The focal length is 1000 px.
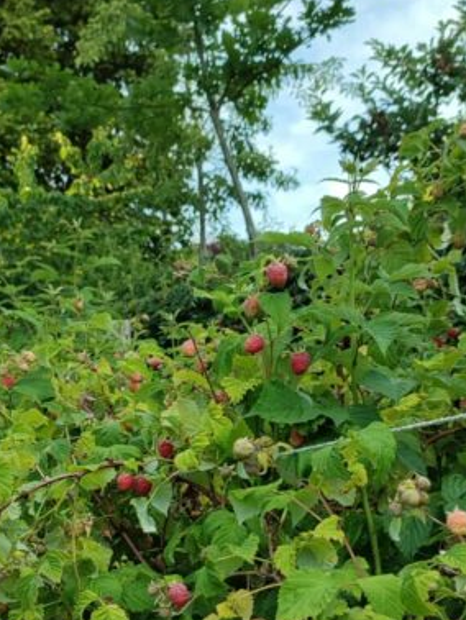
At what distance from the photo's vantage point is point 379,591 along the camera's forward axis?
1132mm

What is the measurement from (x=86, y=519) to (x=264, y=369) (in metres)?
0.37

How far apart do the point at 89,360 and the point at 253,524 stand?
0.99 meters

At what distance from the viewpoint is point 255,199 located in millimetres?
8755

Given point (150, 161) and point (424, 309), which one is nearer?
point (424, 309)

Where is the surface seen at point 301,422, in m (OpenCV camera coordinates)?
(0.11, 0.18, 1.57)

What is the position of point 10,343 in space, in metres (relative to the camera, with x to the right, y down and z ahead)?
(-0.74, 0.12, 3.33)

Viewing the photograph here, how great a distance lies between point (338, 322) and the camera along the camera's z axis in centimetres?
157

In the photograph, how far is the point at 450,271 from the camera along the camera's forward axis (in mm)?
1824

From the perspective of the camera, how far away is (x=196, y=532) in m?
1.53

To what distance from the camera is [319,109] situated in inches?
247

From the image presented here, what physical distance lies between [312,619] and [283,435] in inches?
20.3

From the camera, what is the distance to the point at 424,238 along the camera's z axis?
6.06 feet

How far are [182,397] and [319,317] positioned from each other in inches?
11.3

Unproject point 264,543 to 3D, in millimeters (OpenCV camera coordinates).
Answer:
(50, 359, 1501)

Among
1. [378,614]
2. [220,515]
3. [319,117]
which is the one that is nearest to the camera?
[378,614]

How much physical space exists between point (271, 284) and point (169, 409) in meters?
0.26

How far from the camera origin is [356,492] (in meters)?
1.47

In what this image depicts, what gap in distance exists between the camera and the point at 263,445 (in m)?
1.47

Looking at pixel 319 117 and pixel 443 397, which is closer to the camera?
pixel 443 397

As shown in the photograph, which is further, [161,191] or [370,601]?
[161,191]

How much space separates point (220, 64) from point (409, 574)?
630 cm

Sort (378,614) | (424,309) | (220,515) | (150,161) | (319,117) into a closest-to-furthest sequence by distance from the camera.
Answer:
(378,614), (220,515), (424,309), (319,117), (150,161)
